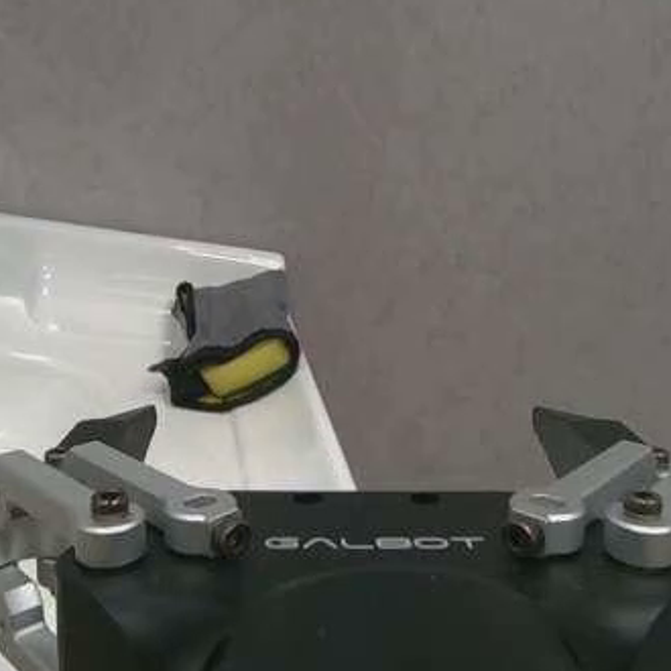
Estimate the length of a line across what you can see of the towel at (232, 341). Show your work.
Real size ~ 8.8 cm
Edges: (177, 351), (293, 332)
Size in pixels = sqrt((293 - 177)**2 + (351 - 332)**2) = 118 px
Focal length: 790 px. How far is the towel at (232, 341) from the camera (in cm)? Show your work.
Depth = focal length * real size / size in pixels = 790 * 8.8 / 118 = 58.9 cm
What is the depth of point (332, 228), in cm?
77.6
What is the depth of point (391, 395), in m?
0.85
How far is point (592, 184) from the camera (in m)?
0.81
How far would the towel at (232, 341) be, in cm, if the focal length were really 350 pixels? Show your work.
Depth = focal length * real size / size in pixels = 350 * 8.8 / 118 = 26.1 cm
